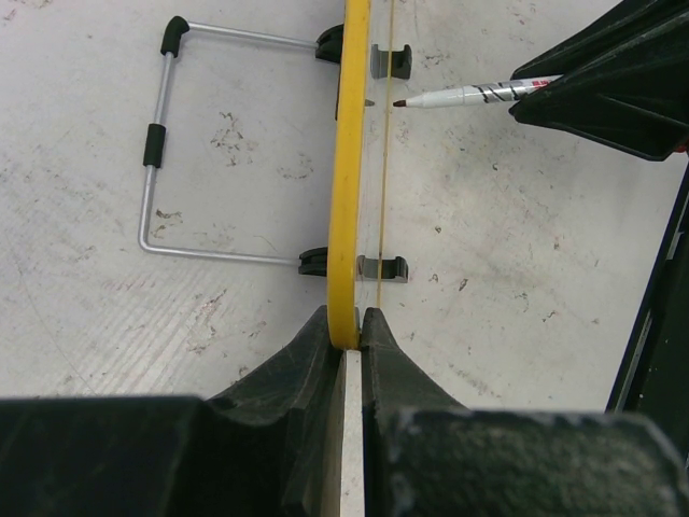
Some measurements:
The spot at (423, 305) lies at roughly 12.9 in from the camera.
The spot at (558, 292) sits 14.3 in from the camera.
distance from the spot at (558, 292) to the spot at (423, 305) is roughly 4.8 in
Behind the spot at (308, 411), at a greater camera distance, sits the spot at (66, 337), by 7.5 in.
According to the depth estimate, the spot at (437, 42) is 14.9 in from the camera.
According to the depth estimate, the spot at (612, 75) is 8.0 in from the camera.
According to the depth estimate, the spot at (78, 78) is 11.6 in from the camera.
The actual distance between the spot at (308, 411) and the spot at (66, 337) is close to 9.6 in.
